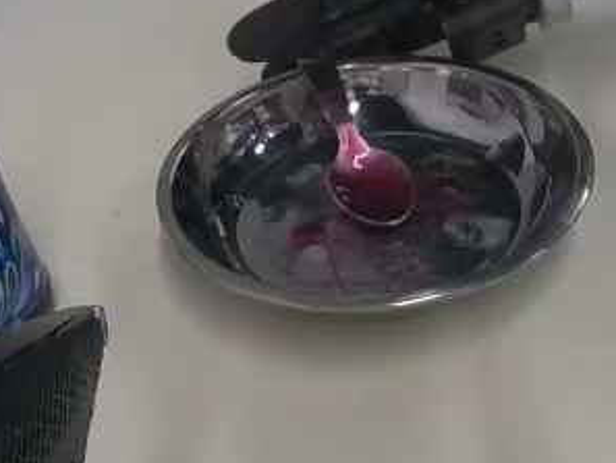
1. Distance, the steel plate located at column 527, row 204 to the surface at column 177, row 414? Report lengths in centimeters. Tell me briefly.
12.6cm
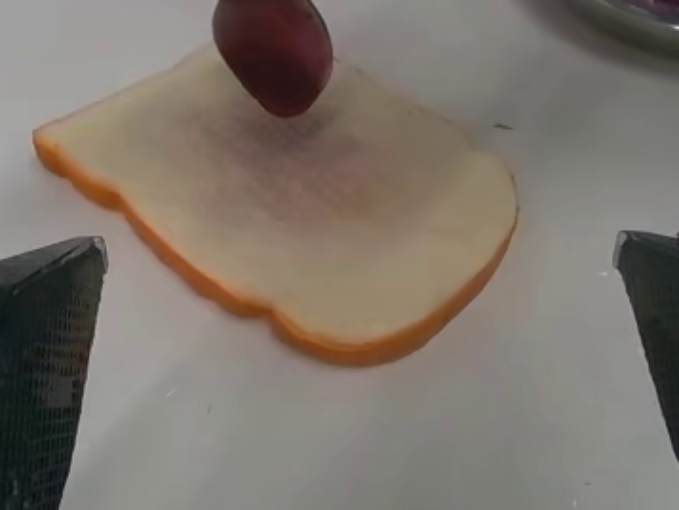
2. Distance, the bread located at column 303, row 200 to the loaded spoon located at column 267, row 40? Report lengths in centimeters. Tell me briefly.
5.2cm
